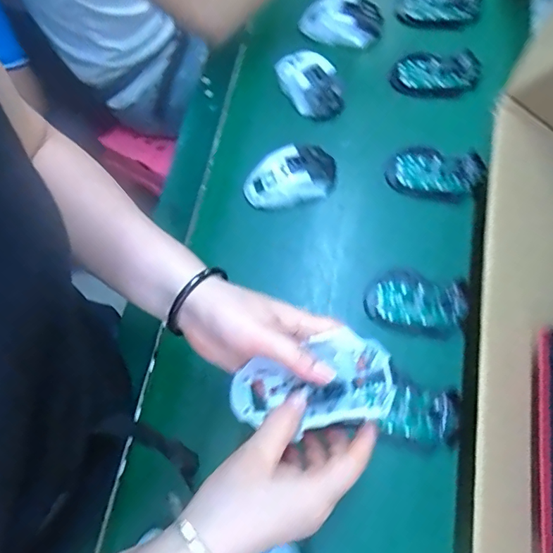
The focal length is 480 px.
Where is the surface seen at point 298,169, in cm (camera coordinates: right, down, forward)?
(2.6, -12.9, 58.3)

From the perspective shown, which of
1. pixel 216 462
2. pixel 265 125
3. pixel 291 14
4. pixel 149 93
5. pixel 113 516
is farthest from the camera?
pixel 149 93

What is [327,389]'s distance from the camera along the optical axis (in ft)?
1.209

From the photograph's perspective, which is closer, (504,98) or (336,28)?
(504,98)

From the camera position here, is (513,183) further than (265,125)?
No

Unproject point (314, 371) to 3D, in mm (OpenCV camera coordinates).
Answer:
(27, 66, 337)

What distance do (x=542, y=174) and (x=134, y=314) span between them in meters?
0.485

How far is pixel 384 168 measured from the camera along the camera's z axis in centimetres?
62.4

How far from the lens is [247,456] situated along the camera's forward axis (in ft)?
0.982

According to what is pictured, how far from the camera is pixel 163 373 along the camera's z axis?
0.570 metres

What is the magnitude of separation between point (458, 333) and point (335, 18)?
47.0 centimetres

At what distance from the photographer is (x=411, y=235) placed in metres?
0.583

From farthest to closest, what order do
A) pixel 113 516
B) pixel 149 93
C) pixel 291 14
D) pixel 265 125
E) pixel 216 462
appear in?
pixel 149 93, pixel 291 14, pixel 265 125, pixel 216 462, pixel 113 516

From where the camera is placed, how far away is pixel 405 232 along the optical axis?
586mm

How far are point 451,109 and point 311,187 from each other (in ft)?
0.768

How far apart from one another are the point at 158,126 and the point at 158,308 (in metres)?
0.654

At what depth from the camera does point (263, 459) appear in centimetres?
30.1

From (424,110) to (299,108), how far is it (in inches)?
6.67

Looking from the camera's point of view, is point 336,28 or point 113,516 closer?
point 113,516

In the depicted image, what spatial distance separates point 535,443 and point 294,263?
0.308 meters

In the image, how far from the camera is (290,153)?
59.7cm

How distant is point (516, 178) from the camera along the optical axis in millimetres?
535

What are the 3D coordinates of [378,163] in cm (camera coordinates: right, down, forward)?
(13.3, -14.8, 62.8)
